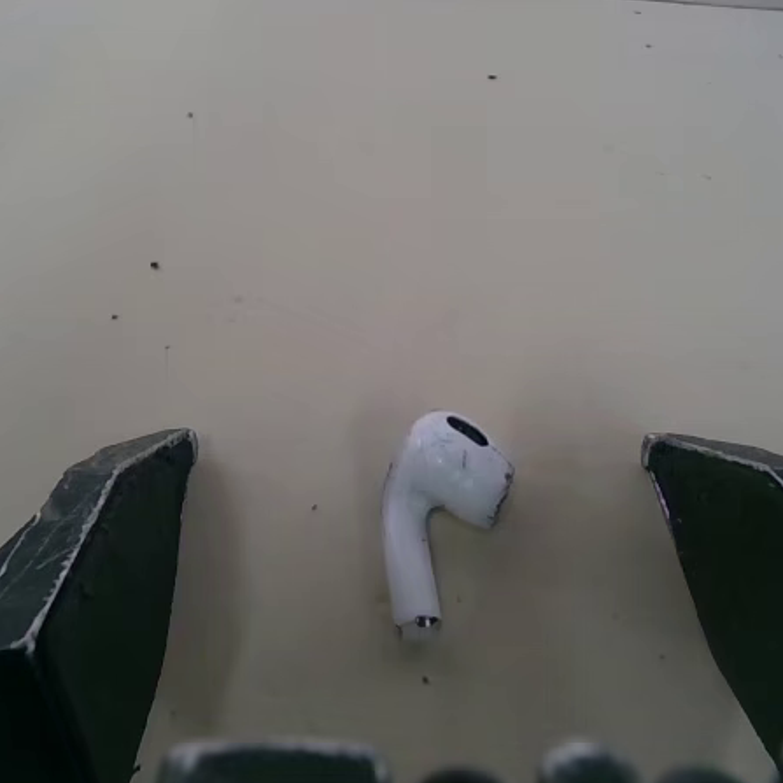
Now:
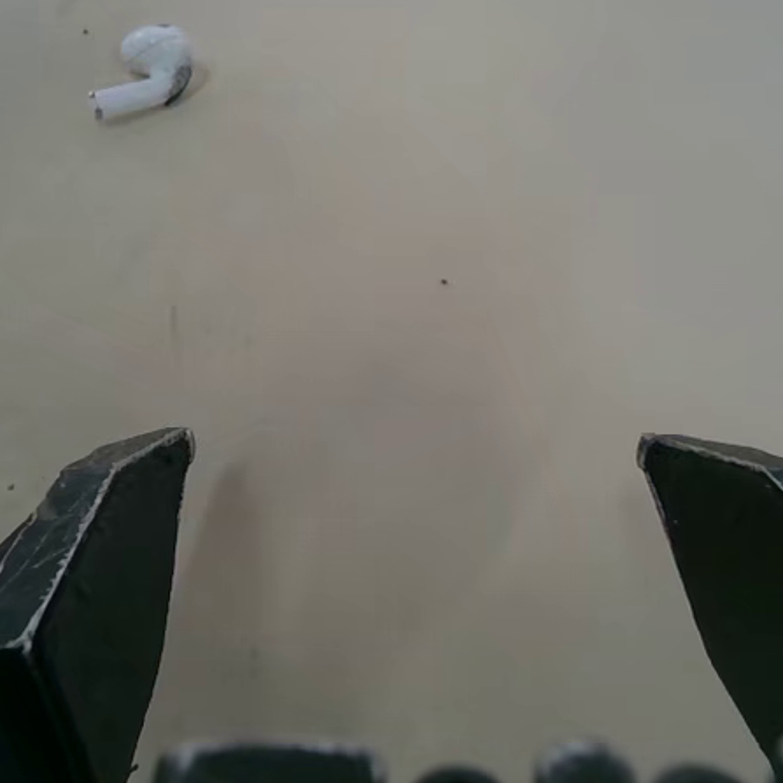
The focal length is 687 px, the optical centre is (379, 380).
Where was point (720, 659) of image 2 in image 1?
on the gripper
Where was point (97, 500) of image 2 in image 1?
on the gripper
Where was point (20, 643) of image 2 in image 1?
on the gripper
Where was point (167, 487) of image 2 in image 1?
on the gripper
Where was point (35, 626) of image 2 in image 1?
on the gripper
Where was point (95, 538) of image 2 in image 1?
on the gripper
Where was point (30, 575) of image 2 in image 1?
on the gripper
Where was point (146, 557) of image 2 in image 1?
on the gripper
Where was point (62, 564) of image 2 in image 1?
on the gripper
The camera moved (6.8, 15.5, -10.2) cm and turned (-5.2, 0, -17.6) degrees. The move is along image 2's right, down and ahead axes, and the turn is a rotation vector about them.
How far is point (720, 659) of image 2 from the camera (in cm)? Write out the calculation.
In image 1: it moves with the camera, so can't triangulate
Depth by eye ≈ 8.4 cm
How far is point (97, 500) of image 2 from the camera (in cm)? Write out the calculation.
In image 1: it moves with the camera, so can't triangulate
Depth by eye ≈ 7.0 cm
